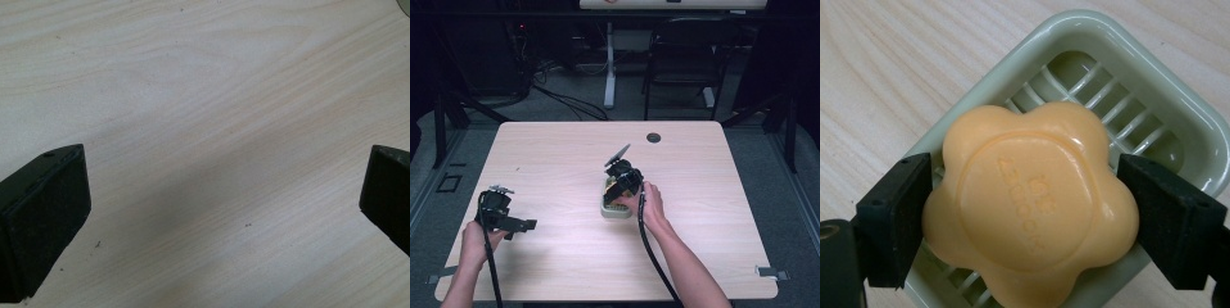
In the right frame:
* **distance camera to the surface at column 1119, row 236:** 7.1cm
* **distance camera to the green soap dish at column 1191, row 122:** 10.5cm
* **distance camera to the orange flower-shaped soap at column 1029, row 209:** 7.0cm
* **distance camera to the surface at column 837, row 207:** 13.2cm
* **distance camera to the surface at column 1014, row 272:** 7.1cm
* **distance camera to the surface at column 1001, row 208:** 7.1cm
